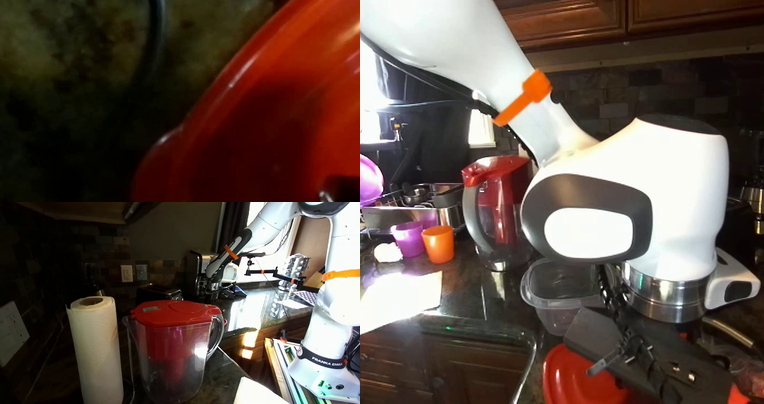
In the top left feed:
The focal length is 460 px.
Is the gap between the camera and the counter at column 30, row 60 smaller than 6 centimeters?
no
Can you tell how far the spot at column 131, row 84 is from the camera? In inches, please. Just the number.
5.9
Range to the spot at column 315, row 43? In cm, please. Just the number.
14.9
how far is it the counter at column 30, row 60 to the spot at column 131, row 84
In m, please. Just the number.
0.033
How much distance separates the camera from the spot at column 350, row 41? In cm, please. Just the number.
15.2
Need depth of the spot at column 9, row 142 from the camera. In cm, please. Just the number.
14.8
